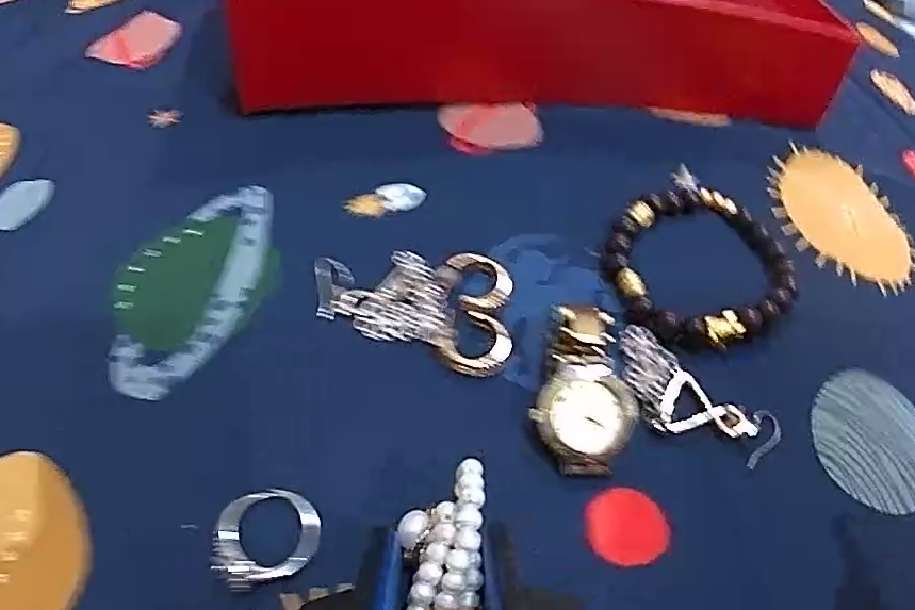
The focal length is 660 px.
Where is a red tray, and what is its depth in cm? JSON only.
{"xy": [693, 21], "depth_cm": 19.1}
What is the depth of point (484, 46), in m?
0.196
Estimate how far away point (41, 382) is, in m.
0.148
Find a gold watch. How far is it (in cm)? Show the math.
Position in the image: (587, 410)
Edge pixels: (570, 474), (606, 313)
Size in pixels = sqrt((606 - 570)^2 + (474 - 313)^2) = 165 px
Actual size: about 3.9 cm
Depth = focal length * actual size / size in pixels = 660 * 3.9 / 165 = 15.6 cm
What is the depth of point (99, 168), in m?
0.191
